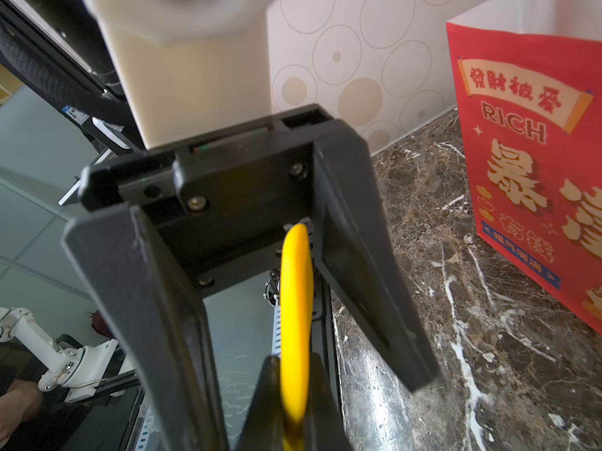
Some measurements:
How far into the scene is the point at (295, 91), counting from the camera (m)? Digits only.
0.582
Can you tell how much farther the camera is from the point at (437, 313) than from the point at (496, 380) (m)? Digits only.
0.069
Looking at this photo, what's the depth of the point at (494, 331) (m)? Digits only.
0.301
